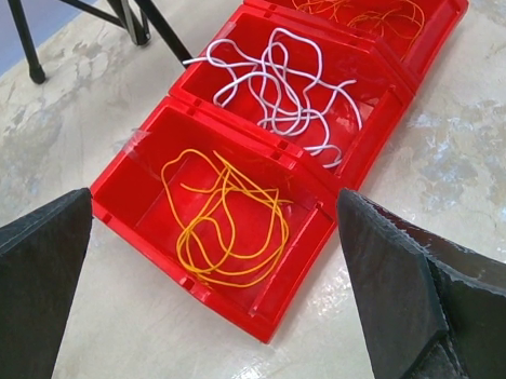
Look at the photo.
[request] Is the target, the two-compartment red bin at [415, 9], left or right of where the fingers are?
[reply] Right, I think.
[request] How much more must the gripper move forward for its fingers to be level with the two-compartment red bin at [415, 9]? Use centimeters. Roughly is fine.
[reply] Approx. 29 centimeters.
